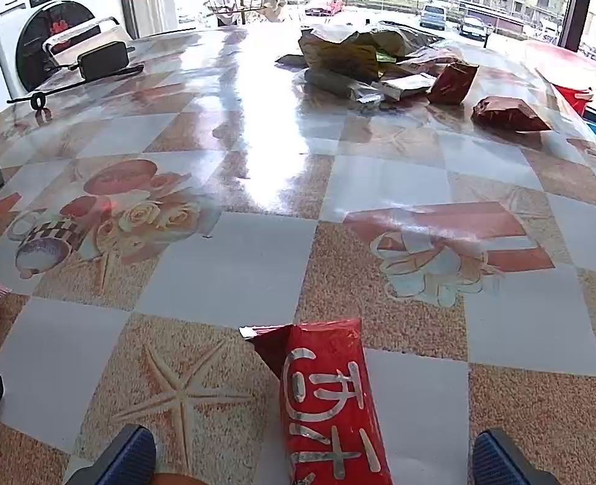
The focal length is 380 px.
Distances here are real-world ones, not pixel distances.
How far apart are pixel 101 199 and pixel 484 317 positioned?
20.7 centimetres

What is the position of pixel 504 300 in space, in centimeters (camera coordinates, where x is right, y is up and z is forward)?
(8.5, -2.1, 14.0)

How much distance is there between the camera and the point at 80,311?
0.467 ft

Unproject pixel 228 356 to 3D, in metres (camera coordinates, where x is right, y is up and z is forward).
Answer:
(-0.024, -0.039, 0.125)

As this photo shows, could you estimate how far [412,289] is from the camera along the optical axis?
0.145 metres

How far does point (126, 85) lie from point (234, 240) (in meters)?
0.317

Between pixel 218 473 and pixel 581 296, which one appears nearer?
pixel 218 473

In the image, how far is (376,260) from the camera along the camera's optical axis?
0.157m

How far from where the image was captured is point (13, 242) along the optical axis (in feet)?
0.601

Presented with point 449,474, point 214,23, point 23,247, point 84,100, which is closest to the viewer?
point 449,474

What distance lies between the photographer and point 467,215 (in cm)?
18.0

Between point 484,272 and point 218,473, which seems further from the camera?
point 484,272

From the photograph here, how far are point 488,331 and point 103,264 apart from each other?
0.557 feet

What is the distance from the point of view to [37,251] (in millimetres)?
174

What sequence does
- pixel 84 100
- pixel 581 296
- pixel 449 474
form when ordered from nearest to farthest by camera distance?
1. pixel 449 474
2. pixel 581 296
3. pixel 84 100

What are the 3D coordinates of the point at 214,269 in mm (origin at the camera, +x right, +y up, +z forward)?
(-35, -11, 156)

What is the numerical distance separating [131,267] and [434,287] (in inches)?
5.15

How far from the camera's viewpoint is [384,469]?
0.080 m

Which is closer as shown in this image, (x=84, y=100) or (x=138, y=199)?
(x=138, y=199)

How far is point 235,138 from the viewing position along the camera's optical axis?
0.242 m

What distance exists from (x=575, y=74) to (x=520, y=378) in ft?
5.710

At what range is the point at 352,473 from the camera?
0.078m

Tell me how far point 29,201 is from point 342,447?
249mm
